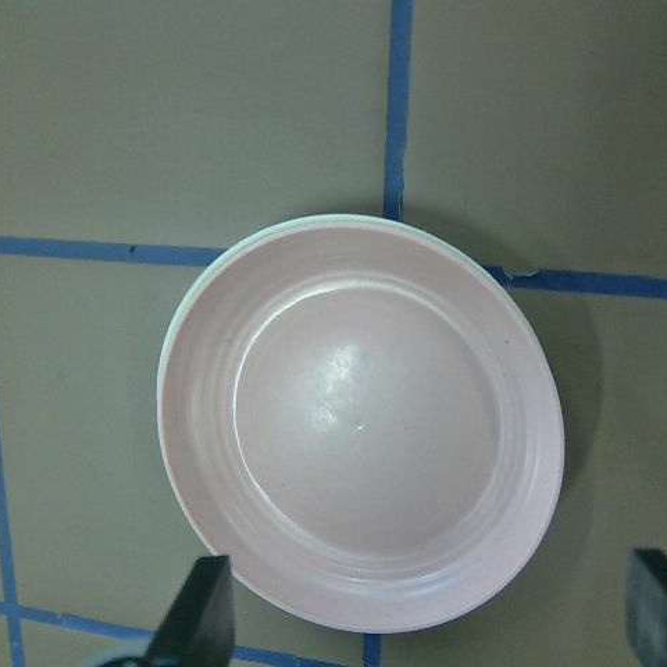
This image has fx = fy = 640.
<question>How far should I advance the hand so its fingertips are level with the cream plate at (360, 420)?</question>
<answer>6.9 inches</answer>
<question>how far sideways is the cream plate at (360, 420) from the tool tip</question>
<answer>left 0.8 inches</answer>
